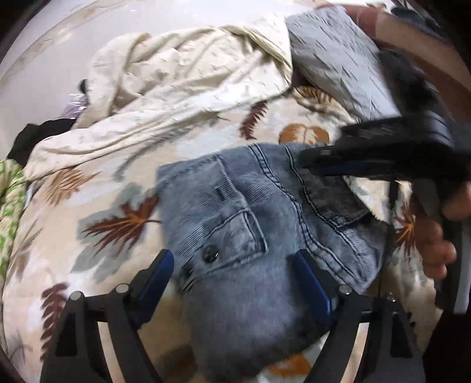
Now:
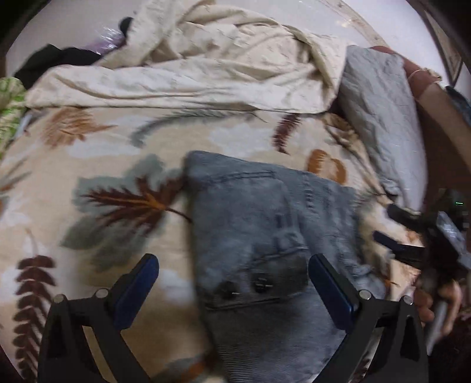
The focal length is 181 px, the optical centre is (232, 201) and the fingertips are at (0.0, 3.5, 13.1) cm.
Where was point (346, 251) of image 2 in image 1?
[323, 204]
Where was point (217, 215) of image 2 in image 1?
[171, 209]
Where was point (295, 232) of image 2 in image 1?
[239, 199]
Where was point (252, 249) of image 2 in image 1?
[203, 227]
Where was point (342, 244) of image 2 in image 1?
[319, 199]
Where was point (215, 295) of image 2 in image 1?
[180, 279]
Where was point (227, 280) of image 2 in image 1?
[187, 261]
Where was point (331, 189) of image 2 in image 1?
[290, 150]
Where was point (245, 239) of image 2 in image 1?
[198, 221]
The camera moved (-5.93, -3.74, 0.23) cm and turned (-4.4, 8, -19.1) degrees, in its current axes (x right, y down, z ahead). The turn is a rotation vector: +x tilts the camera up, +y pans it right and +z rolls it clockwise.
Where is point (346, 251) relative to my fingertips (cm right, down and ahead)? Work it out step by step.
Same point in image 1: (323, 204)
Lens distortion: too large to triangulate
Depth by eye ~ 15.8 cm
Right of the camera ~ 12.0 cm
Down from the camera ~ 5.2 cm
From the fingertips = (right, down, depth) - fingertips = (12.0, 5.2, 15.8) - (0.0, 3.5, 13.1) = (12.0, 1.7, 2.7) cm
Between the fingers? no
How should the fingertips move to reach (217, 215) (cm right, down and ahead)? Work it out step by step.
Same point in image 1: (171, 209)
Lens distortion: small
Corrected for the turn = (171, 209) rotated by (4.4, -8, 19.1) degrees = (145, 169)
Disparity in x = 145 - 217 = -72 px
Pixels from centre = 145 - 232 = -87 px
Depth = (focal length * move right - pixels from centre * move ahead) / disparity = (181 * (-5.93) - (-87) * 0.23) / (-72) = (-1073.33 - (-20.01)) / (-72) = -1053.32 / (-72) = 14.6 cm
Right of the camera = (x - centre x) * depth / focal length = (217 - 232) * 14.6 / 181 = -1.2 cm
Down from the camera = (y - centre y) * depth / focal length = (215 - 201) * 14.6 / 181 = 1.1 cm
From the fingertips = (right, down, depth) - fingertips = (-1.2, 1.1, 14.6) - (0.0, 3.5, 13.1) = (-1.2, -2.4, 1.5) cm
Between the fingers? no
